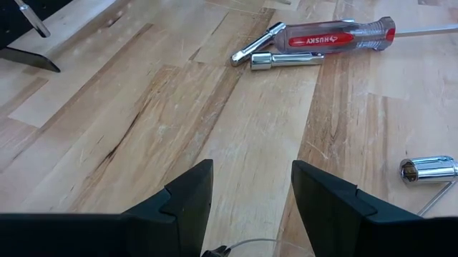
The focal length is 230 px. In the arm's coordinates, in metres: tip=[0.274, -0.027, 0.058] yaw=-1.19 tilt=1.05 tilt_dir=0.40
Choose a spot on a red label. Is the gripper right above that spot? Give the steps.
Red label: pixel (339, 38)
Spot straight below the gripper: (250, 212)
Offset right in the picture ≈ 0.090 m
Offset up in the picture ≈ 0.148 m
Picture right, in the arm's axes = (cos(yaw), sin(yaw)) = (cos(-1.19), sin(-1.19)) = (0.372, -0.928)
Picture up, in the arm's axes = (-sin(yaw), cos(yaw)) = (0.928, 0.372)
Move = offset right × picture right + offset up × picture up = 0.090 × (0.372, -0.928) + 0.148 × (0.928, 0.372) = (0.171, -0.028) m
Target = tip + move = (0.274, -0.027) + (0.171, -0.028) = (0.445, -0.055) m
Length of the move = √(0.171² + (-0.028)²) = 0.173 m
Lined up (within 0.02 m)? 0.173 ≥ 0.02, so no
